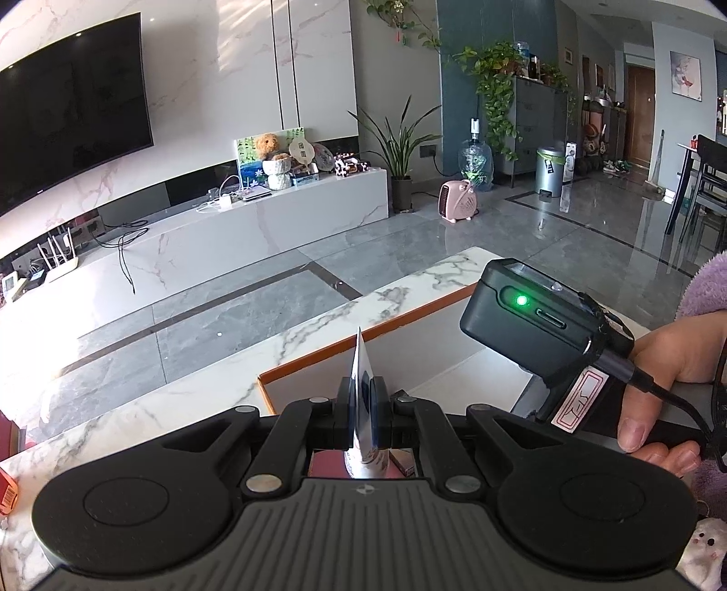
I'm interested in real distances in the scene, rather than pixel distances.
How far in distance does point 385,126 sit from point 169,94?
4.224ft

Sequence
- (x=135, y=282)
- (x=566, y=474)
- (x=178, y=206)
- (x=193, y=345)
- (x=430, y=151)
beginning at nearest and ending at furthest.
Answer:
1. (x=566, y=474)
2. (x=193, y=345)
3. (x=135, y=282)
4. (x=178, y=206)
5. (x=430, y=151)

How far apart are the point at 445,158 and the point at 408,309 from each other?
7.150 feet

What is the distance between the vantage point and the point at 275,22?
1.250 meters

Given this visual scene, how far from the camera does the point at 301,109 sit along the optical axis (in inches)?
62.60

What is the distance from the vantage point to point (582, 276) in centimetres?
131.6

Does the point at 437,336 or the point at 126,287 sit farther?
the point at 126,287

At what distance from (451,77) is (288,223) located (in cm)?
164.2

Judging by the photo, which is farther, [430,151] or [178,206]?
[430,151]

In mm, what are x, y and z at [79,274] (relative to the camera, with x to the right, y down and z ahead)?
(-1230, -127, 1071)

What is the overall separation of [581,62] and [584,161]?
1.439 meters

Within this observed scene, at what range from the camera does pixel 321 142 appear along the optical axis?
1.755 metres

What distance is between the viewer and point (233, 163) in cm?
155.5

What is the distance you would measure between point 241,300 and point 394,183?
45.64 inches

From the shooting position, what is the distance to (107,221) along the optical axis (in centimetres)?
128.0

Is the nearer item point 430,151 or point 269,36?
point 269,36

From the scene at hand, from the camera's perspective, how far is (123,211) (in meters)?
1.316

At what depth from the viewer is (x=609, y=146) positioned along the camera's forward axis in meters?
3.464

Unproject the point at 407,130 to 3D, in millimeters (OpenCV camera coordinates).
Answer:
(273, -1131, 1995)

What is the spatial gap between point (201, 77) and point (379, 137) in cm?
111.8

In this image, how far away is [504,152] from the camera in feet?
7.701

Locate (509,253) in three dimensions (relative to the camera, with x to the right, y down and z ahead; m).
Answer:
(0.694, -0.246, 1.523)

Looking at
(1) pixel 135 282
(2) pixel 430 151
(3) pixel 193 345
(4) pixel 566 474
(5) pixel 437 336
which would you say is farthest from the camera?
(2) pixel 430 151
